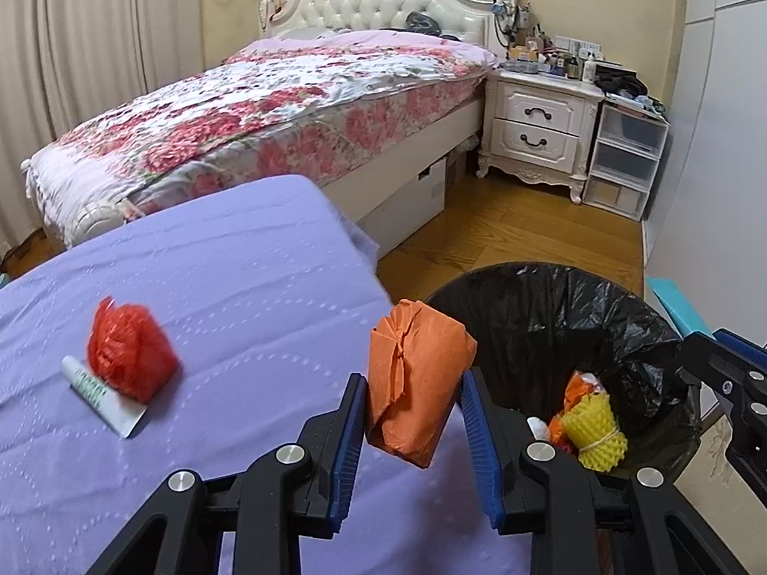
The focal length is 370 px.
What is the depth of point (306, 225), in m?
0.298
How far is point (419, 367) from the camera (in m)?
0.114
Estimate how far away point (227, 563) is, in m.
0.099
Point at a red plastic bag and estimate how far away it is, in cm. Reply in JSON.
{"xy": [130, 350], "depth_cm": 15.4}
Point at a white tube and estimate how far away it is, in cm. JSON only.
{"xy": [116, 408], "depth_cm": 15.3}
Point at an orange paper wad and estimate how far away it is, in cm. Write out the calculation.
Pixel: (420, 353)
Edge pixels: (368, 362), (452, 398)
Size in the image = sqrt((452 - 368)**2 + (398 - 362)**2) = 91 px
True size ~ 2.9 cm
Depth = focal length * true size / size in the image = 370 * 2.9 / 91 = 11.8 cm
